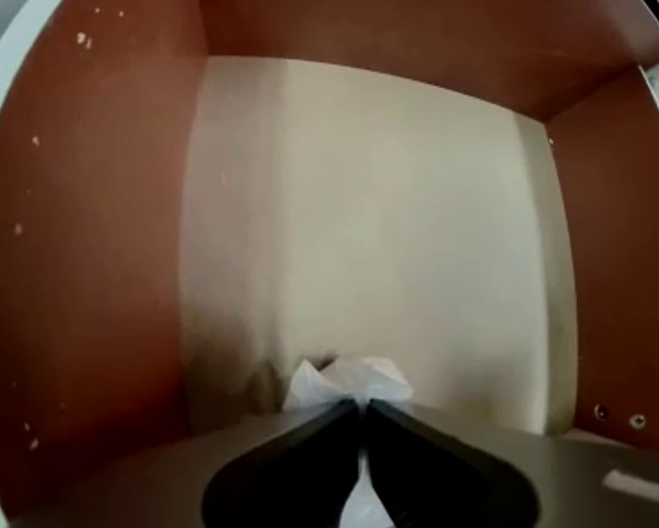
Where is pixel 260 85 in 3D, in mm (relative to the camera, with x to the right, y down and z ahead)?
(-41, -101, 137)

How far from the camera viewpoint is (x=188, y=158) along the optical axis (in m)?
0.125

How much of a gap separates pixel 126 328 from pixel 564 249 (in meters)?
0.262

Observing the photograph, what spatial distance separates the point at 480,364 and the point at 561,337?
81mm

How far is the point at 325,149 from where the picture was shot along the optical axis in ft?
0.456

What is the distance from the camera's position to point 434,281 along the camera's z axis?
0.459ft

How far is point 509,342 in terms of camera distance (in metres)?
0.144

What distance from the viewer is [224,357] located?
0.118 metres

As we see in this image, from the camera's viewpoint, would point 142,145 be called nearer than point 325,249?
Yes

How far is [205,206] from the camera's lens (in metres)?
0.124

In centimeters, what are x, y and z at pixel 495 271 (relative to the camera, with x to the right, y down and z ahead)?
(10.2, 0.4, 14.8)

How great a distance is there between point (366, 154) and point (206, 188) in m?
0.085

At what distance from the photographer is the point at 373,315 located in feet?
0.433

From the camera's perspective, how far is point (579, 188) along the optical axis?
0.507ft

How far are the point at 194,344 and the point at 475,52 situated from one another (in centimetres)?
22.4

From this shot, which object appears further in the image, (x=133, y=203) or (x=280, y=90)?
(x=280, y=90)

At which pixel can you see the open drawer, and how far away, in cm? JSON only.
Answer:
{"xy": [369, 212], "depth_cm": 13.9}

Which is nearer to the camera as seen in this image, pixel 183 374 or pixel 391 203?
pixel 183 374
